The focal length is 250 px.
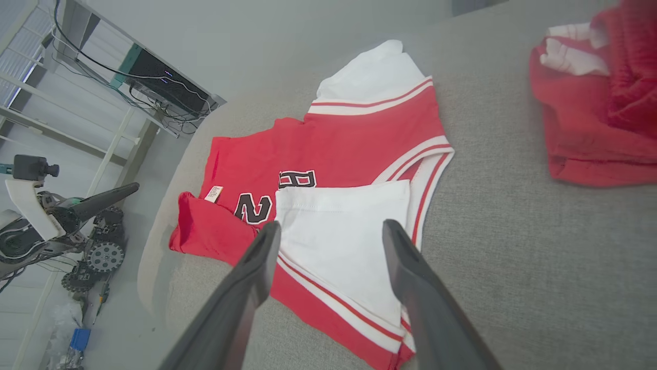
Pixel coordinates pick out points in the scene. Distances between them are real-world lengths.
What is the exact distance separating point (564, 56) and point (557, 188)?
0.10 metres

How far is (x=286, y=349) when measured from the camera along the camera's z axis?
0.23 m

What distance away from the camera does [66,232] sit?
1.093ft

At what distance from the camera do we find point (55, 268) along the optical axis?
165.0 cm

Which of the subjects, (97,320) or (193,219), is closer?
(193,219)

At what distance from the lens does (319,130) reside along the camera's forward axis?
311 mm

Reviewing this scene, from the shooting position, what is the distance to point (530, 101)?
187 mm

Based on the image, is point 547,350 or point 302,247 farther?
point 302,247

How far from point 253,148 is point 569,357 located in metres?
0.40

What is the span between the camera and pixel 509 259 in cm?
15.6

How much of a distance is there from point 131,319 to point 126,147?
1.40m

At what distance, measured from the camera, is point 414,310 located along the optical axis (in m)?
0.07

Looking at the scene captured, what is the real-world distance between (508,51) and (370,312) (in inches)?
9.88

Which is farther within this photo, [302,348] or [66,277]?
[66,277]

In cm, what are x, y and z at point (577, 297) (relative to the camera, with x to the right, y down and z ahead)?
(13.7, 6.2, 13.1)

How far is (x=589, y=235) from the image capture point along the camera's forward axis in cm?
13.7

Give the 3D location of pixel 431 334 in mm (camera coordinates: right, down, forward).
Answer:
(26, 37, 62)
